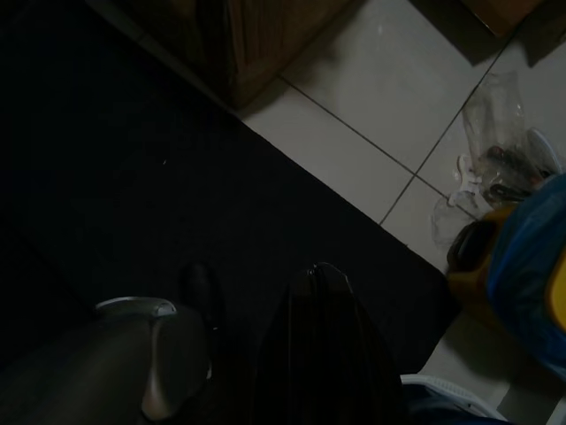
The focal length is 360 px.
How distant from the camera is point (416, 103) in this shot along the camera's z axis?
2.254 ft

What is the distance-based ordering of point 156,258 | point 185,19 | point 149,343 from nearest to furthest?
point 149,343 < point 185,19 < point 156,258

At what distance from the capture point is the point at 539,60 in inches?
27.65

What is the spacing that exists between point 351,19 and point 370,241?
0.43 metres

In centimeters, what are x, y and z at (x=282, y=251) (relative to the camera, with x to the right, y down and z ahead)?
(-0.2, 7.6, 63.3)

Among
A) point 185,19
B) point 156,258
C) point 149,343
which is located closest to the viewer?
point 149,343

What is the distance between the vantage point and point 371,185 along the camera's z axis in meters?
0.66

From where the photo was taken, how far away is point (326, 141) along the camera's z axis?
0.67 meters

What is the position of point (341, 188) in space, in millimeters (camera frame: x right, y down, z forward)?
(106, -37, 657)

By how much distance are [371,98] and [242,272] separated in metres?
0.41

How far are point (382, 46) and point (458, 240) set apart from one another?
397mm

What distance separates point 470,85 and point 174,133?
0.57 metres

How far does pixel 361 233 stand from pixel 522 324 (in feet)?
0.94

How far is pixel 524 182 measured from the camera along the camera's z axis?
626 mm

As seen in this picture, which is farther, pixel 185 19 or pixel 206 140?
pixel 206 140

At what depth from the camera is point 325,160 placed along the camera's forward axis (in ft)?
2.17

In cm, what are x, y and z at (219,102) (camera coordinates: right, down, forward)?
(-11.7, -19.3, 65.2)

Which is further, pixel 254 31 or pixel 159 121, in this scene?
pixel 159 121

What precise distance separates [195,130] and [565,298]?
57.8 cm

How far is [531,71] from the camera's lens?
698 millimetres

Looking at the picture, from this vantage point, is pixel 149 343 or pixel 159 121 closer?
pixel 149 343

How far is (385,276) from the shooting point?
2.108 ft

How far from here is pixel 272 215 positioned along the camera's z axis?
2.097ft
